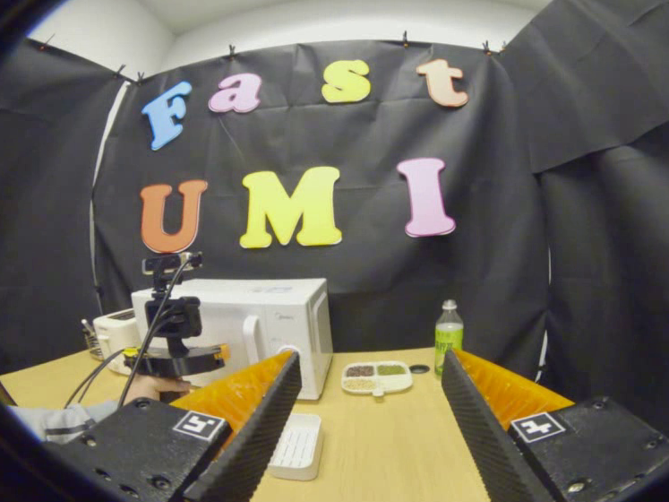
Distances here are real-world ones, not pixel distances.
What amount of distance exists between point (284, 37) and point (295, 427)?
64.40 inches

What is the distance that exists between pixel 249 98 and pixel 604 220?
4.394 feet

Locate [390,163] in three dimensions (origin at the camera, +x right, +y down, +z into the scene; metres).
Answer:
(0.190, -0.340, 0.930)

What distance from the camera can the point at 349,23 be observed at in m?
1.002

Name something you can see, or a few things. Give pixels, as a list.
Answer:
- wooden table [380,461]

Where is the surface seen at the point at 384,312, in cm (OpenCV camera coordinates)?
(16.1, 22.9, 91.2)

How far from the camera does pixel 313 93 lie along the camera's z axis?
3.163 ft

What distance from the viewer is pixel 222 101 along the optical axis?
97.6cm

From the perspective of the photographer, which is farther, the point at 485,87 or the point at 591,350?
the point at 485,87

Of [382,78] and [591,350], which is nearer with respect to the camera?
[591,350]

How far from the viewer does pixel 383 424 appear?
1.404 ft

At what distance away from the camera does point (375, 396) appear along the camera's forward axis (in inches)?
20.99

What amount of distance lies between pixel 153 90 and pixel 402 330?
5.304 feet

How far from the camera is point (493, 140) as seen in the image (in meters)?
0.859

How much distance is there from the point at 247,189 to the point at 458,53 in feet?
3.682

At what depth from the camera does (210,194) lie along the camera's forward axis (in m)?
0.983

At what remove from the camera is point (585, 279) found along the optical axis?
2.006 feet
